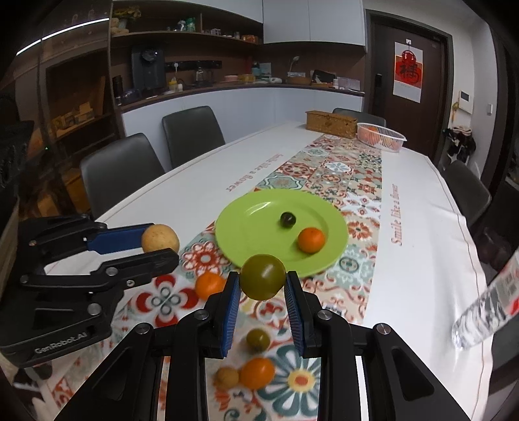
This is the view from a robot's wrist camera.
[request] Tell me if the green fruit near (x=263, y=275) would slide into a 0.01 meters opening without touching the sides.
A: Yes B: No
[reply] B
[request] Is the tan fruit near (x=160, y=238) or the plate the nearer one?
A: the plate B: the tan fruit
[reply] B
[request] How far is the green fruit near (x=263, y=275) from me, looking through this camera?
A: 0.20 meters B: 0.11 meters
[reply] B
